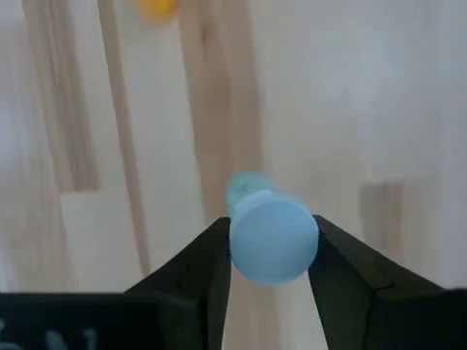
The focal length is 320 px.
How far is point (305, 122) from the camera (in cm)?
17.1
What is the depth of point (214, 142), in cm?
17.6
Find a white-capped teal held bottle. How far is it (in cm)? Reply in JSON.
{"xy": [269, 230], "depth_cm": 8.4}
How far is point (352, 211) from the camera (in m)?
0.176
